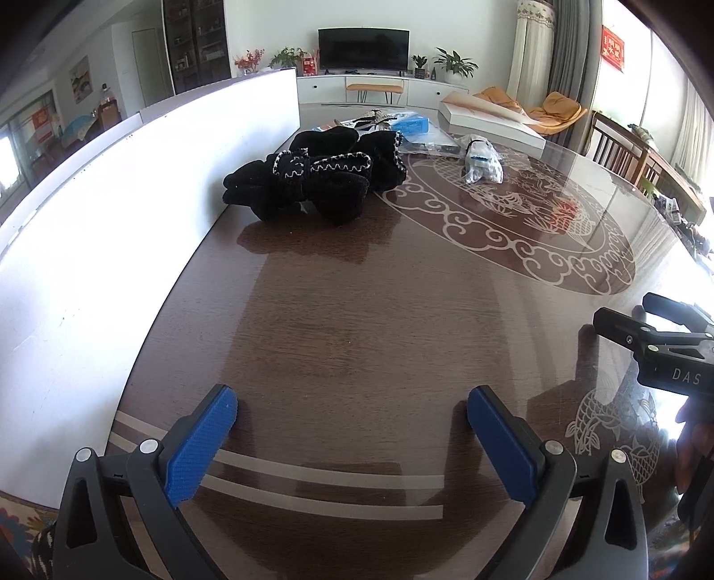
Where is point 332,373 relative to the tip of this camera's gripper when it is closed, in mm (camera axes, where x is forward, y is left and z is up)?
(-7, 8, 6)

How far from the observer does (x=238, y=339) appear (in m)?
0.134

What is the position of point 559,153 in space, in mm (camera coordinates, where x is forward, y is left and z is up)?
(389, -452, 338)

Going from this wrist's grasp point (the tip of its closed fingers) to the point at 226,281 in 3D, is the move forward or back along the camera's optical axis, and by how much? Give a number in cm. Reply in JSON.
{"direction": "forward", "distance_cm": 2.8}

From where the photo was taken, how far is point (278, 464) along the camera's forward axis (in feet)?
0.323

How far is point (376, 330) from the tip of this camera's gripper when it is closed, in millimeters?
29

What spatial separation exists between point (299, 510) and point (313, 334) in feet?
0.272

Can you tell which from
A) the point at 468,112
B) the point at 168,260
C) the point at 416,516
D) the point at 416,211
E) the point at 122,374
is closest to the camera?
the point at 416,516

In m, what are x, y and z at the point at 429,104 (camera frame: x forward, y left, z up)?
(2.046, -0.774, 2.000)

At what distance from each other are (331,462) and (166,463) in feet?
0.214

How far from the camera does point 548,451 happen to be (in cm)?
5.9

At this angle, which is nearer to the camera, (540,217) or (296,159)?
(296,159)

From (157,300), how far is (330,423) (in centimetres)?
12.7

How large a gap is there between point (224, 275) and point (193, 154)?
9.1 cm

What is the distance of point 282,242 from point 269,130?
0.181m

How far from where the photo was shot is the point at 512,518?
0.078 m

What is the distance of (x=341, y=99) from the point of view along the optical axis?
6.952 ft

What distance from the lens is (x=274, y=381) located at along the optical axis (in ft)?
0.397

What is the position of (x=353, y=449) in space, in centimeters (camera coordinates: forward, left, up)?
(10.3, -0.2, -5.7)

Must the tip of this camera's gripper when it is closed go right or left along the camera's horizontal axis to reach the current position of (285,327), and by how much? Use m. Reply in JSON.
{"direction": "left", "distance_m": 0.032}

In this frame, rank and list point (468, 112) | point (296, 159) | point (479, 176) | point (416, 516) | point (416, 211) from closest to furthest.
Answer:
point (416, 516), point (296, 159), point (416, 211), point (479, 176), point (468, 112)

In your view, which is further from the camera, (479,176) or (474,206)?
(479,176)

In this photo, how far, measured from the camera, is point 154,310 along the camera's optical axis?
0.139 meters

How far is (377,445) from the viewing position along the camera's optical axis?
104 mm

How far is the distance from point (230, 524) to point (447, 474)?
0.093 metres

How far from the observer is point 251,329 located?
13.8 centimetres

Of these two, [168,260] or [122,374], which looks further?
[168,260]
